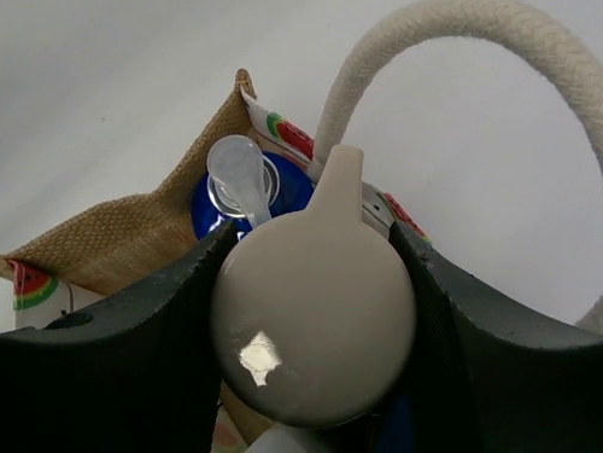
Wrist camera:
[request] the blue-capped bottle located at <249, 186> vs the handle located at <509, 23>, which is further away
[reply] blue-capped bottle
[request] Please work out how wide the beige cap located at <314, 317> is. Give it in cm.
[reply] 4.6
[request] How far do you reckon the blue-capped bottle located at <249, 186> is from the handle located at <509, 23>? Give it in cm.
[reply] 9.8
